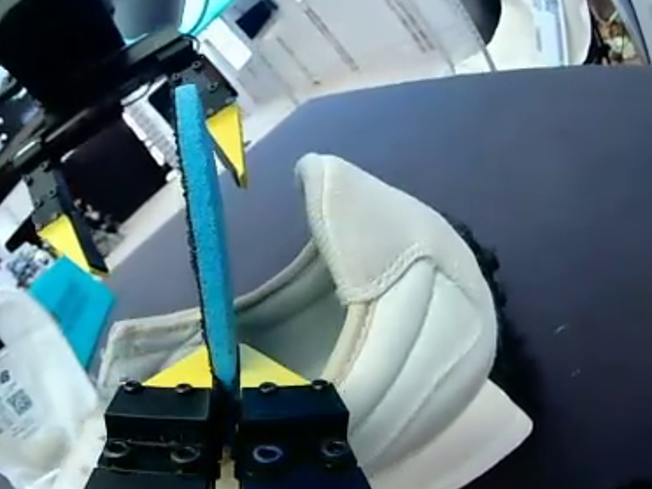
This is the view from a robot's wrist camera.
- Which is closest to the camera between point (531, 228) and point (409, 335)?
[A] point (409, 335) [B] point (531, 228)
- A
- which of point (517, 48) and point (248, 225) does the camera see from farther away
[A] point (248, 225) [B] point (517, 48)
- B
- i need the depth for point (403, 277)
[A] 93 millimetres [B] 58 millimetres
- A
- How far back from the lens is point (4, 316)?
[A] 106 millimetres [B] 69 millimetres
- A
